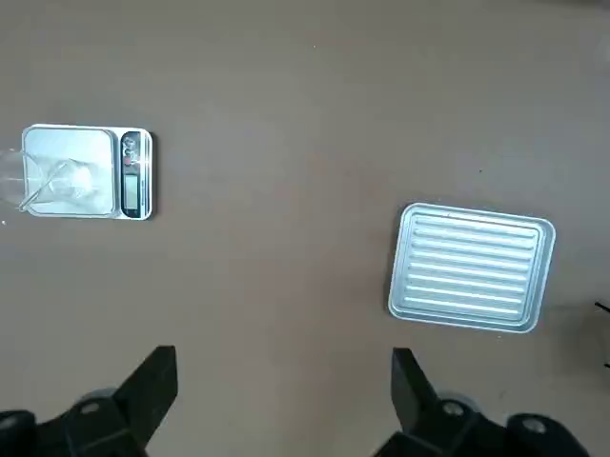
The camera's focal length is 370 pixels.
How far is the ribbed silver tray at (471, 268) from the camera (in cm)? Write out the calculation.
Physical size ≈ 25.7 cm
Edges: (395, 258), (545, 278)
Size in the image = √((545 − 395)² + (278 − 258)²) = 151 px
Distance = focal length × physical size ÷ size in the image = 370 × 25.7 ÷ 151 = 63.0 cm
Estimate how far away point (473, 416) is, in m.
0.09
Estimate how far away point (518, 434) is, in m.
0.09
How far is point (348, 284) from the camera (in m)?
0.64
